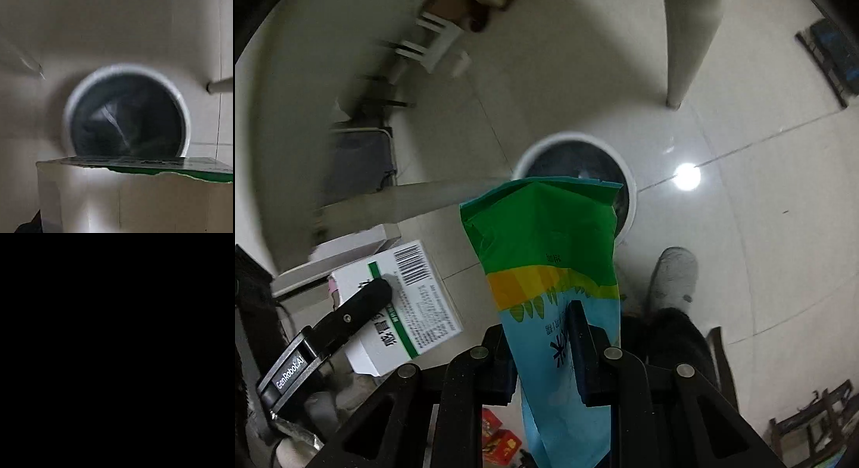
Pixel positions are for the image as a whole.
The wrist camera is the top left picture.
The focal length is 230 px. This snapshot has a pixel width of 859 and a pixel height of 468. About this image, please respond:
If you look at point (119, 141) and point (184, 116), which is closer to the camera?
point (184, 116)

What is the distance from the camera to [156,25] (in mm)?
722

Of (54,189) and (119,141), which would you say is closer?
(54,189)

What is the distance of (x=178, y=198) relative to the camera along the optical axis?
116 millimetres

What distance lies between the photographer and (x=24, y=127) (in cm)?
67.6

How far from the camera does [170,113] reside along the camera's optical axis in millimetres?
492

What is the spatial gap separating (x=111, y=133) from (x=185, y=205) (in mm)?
525

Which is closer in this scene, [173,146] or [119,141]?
[173,146]

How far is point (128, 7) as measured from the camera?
27.98 inches

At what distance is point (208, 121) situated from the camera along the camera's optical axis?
2.453 ft

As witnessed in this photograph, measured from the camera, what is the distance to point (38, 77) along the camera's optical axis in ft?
2.238

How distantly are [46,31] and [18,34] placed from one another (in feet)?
0.304

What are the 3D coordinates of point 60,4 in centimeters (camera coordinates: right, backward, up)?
(-18.7, -68.7, 36.4)

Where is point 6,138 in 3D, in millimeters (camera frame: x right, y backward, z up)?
(-343, -667, -63)

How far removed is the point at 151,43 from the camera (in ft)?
2.366

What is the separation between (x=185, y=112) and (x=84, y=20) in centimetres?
45.6

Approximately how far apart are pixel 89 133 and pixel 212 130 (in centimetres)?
42.1
